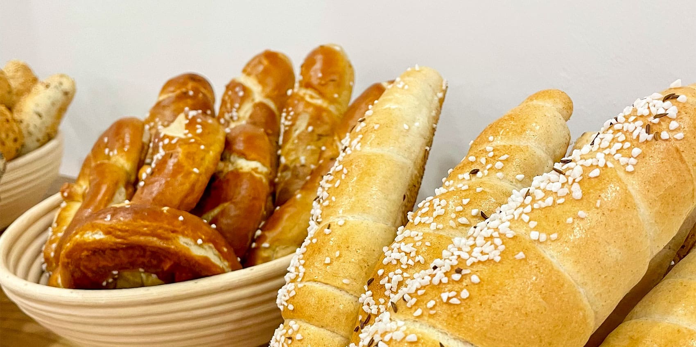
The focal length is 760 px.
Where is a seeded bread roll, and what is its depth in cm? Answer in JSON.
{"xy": [248, 149], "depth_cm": 60.6}
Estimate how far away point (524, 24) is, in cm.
58.9
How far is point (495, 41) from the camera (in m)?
0.609
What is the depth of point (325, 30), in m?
0.738
